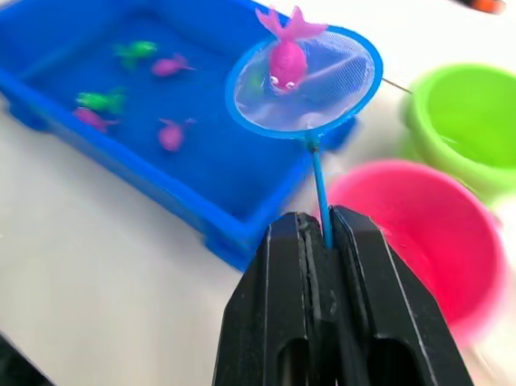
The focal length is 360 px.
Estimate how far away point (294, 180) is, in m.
0.25
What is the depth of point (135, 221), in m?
0.29
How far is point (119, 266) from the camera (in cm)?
26.9
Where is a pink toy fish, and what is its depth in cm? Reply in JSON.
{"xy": [288, 66], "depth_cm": 17.5}
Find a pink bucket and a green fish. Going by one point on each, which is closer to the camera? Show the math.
Pink bucket: at (430, 208), depth ≈ 24.6 cm
Green fish: at (140, 50), depth ≈ 36.4 cm
Comparison: 24.6 < 36.4
Answer: pink bucket
